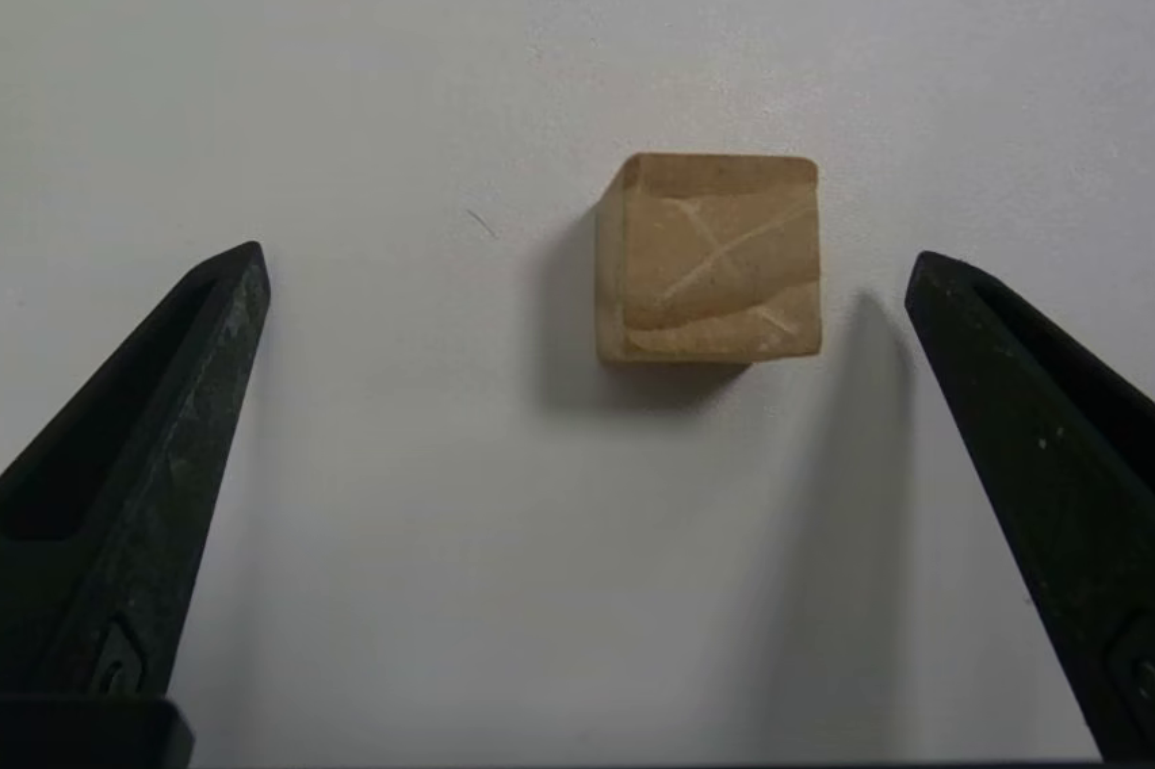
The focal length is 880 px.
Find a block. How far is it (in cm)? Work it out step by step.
Pixel: (711, 260)
Edge pixels: (706, 361), (710, 154)
Span in pixels = √((710 − 706)² + (361 − 154)²) = 207 px
Real span ≈ 2.6 cm
Distance = focal length × real span / span in pixels = 880 × 2.6 / 207 = 11.1 cm
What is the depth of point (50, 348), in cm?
13.0
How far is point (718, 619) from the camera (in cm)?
13.0
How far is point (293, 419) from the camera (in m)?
0.13
